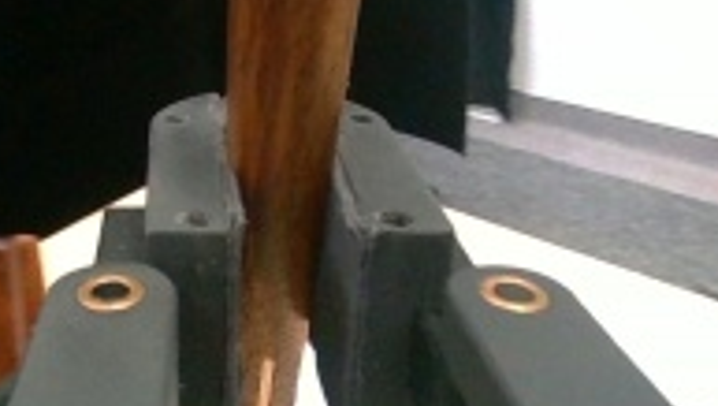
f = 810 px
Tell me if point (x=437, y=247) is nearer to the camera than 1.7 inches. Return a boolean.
false
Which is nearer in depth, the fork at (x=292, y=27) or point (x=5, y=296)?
fork at (x=292, y=27)
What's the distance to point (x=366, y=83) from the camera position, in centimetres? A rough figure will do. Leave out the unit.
173
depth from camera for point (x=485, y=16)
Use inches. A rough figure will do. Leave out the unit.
82
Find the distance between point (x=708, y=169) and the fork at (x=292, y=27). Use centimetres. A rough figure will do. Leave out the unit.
200
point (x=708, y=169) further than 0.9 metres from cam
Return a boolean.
true
